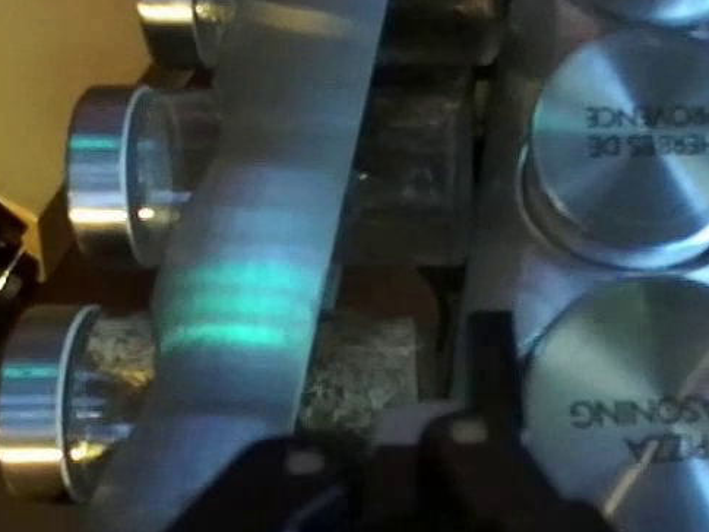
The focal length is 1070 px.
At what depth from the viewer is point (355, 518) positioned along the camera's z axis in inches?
4.61

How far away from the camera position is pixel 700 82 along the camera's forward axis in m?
0.18

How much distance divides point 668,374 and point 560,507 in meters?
0.06

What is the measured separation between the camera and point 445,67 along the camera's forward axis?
0.22m

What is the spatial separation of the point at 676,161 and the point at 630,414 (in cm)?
4.8

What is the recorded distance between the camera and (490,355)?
146 mm

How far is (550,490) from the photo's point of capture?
0.347ft

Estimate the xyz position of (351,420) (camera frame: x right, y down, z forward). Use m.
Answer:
(0.000, 0.028, 0.195)

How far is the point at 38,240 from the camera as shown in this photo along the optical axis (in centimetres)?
40.6

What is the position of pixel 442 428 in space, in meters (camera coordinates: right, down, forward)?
(0.010, 0.019, 0.126)

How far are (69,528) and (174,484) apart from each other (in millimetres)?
305

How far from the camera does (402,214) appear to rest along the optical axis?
0.21 m

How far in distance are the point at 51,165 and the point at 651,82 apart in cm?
25.6

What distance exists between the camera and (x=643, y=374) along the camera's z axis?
15.3 cm

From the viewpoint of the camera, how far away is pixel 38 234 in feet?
1.31

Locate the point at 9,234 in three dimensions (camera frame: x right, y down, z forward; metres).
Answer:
(-0.124, -0.011, 0.405)
